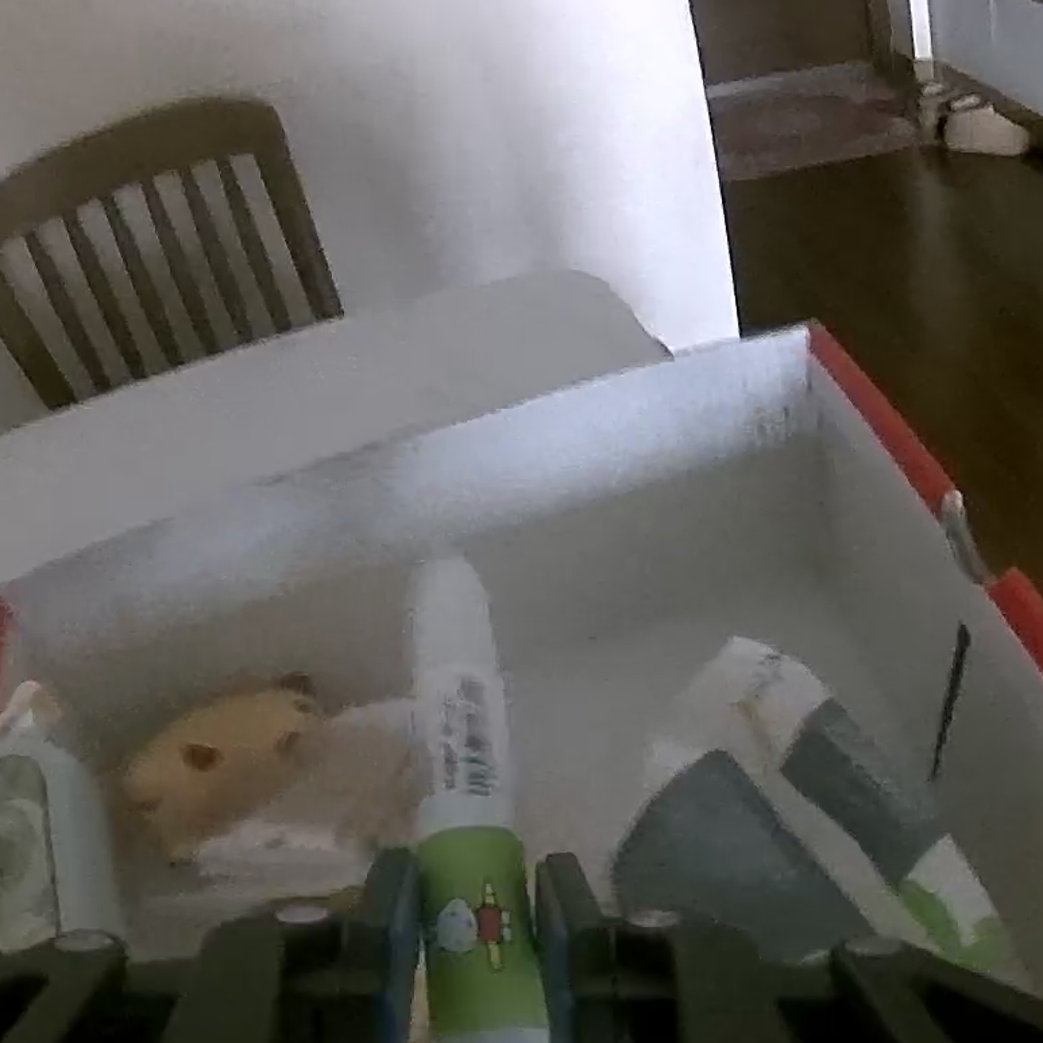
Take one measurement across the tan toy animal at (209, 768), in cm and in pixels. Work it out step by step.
Real size: about 6.9 cm
Edges: (145, 817), (312, 692)
Size in pixels = sqrt((312 - 145)^2 + (817 - 692)^2) = 209 px
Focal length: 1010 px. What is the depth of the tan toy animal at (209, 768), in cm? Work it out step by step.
Depth = focal length * real size / size in pixels = 1010 * 6.9 / 209 = 33.3 cm
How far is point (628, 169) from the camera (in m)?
1.17
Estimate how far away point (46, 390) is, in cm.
119.7
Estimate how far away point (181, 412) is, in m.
0.55
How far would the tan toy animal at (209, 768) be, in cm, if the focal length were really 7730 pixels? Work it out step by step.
Depth = focal length * real size / size in pixels = 7730 * 6.9 / 209 = 255.2 cm
